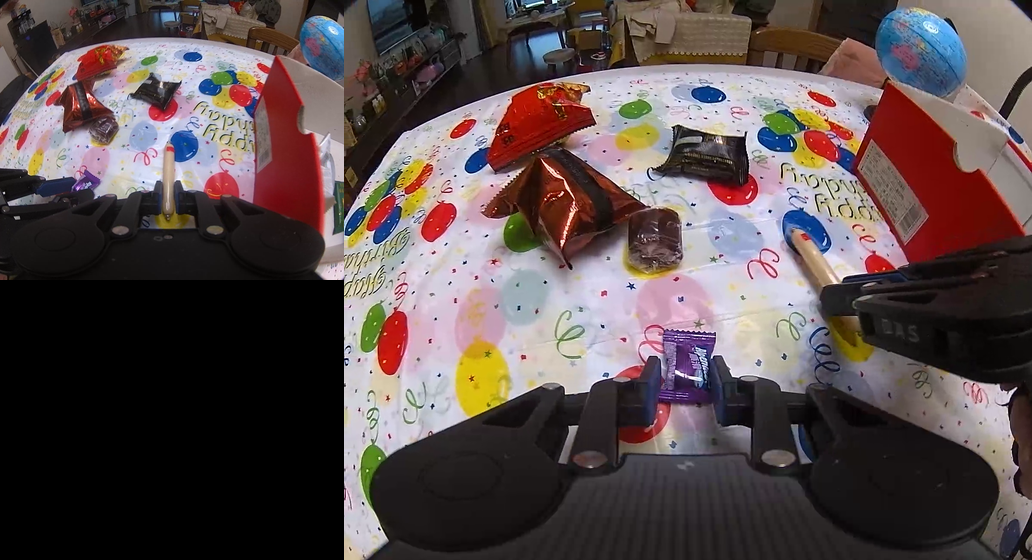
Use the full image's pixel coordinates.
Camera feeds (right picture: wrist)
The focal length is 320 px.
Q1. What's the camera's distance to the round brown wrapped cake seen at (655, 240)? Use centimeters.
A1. 18.8

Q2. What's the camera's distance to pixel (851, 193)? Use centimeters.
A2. 26.2

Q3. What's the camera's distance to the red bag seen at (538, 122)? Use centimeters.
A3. 23.1

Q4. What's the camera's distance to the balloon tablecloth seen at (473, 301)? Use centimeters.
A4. 18.2

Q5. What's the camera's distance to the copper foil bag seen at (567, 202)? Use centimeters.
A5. 17.3

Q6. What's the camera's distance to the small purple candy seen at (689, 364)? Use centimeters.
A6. 15.9

